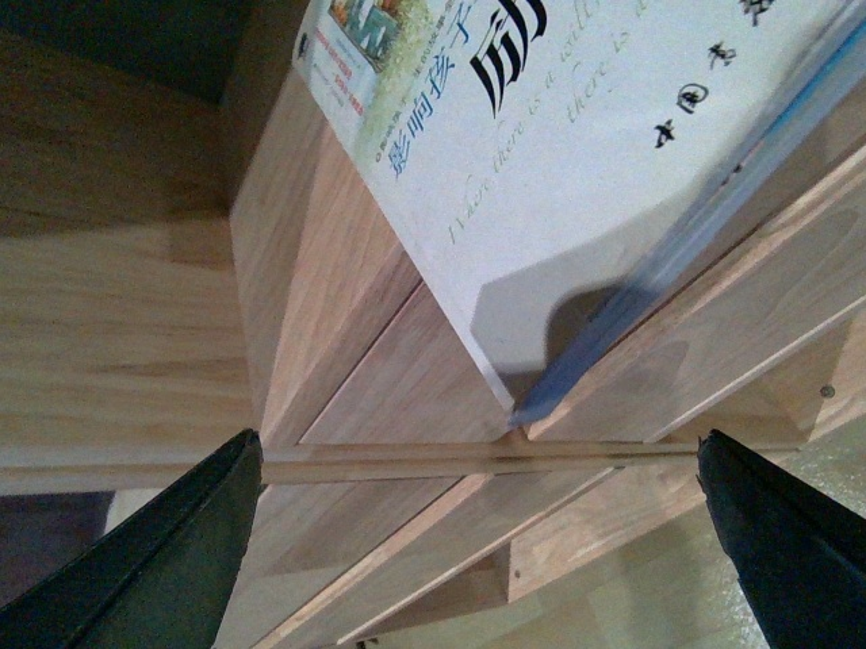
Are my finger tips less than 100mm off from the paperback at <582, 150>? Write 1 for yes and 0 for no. 1
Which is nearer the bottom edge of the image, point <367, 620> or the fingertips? point <367, 620>
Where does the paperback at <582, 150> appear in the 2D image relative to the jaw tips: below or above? above
